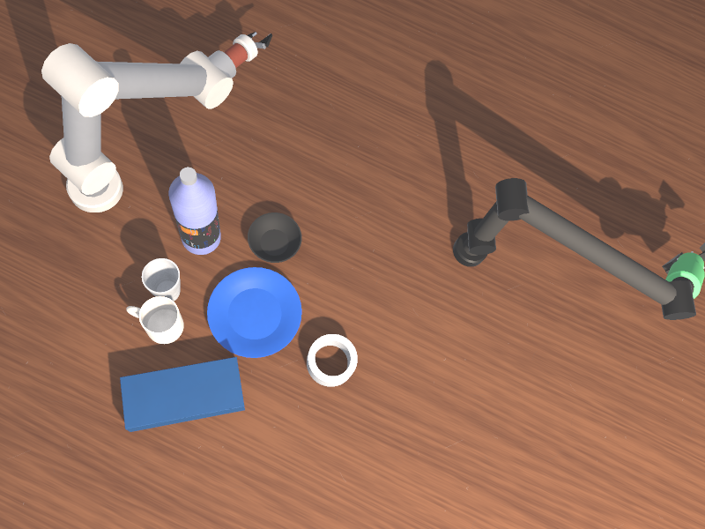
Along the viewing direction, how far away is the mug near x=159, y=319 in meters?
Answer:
Measured from the camera, the mug near x=159, y=319 is 1.44 meters away.
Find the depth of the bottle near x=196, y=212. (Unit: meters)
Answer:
The bottle near x=196, y=212 appears at a camera distance of 1.28 meters.
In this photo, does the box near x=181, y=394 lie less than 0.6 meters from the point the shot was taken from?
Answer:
No
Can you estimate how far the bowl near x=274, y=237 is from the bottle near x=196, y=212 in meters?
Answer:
Taking depth into account, the bottle near x=196, y=212 and the bowl near x=274, y=237 are 0.28 meters apart.
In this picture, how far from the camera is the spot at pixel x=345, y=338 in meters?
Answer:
From where the picture was taken, the spot at pixel x=345, y=338 is about 1.43 meters away.
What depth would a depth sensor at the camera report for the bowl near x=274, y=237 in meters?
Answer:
The camera sees the bowl near x=274, y=237 at a depth of 1.53 meters.
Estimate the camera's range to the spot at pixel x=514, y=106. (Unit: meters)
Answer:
From where the picture was taken, the spot at pixel x=514, y=106 is about 1.75 meters away.
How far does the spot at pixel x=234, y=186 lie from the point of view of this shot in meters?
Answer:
Looking through the camera, the spot at pixel x=234, y=186 is about 1.57 meters away.
